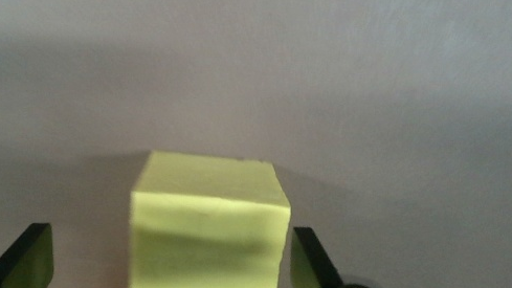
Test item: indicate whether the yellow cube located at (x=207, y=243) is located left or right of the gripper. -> right
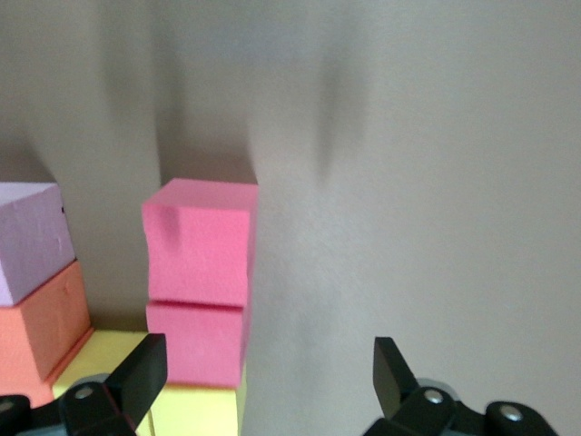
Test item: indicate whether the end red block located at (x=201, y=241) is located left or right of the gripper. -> left
